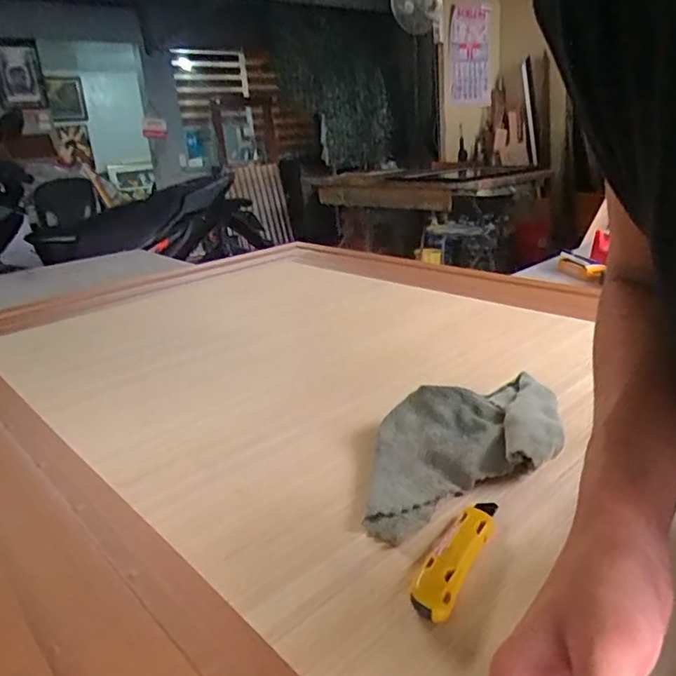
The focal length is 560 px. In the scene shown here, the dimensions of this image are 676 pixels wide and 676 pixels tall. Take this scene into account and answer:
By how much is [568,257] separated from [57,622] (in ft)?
4.310

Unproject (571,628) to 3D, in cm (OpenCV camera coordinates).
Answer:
(9.1, 11.4, 21.7)

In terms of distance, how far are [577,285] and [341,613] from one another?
1.170m

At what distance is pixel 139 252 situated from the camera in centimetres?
245.2

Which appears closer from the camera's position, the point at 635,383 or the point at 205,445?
the point at 635,383

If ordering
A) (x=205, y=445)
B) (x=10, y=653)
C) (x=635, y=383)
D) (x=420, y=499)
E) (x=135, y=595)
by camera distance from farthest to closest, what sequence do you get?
(x=205, y=445), (x=420, y=499), (x=135, y=595), (x=10, y=653), (x=635, y=383)

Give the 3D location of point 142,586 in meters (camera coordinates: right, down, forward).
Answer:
(-0.163, 0.208, 0.465)

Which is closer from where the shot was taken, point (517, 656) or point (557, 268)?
point (517, 656)

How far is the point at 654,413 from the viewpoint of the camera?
0.312 meters

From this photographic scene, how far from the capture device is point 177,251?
2.560 m

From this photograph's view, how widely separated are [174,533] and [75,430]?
0.264 m

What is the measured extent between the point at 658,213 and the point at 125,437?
117.4cm

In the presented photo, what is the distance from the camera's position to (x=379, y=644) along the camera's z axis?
1.290 ft

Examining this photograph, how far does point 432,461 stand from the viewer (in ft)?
1.924

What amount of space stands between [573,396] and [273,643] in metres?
0.505

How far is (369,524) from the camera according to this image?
0.508 m

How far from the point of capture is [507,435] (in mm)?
577

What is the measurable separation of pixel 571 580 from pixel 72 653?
0.352 meters

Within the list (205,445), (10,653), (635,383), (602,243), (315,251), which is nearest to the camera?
(635,383)

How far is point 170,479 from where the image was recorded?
0.611 m

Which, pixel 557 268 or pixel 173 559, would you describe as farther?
pixel 557 268

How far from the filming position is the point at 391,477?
1.858 feet

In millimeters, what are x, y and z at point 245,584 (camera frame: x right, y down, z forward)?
(-77, 204, 459)
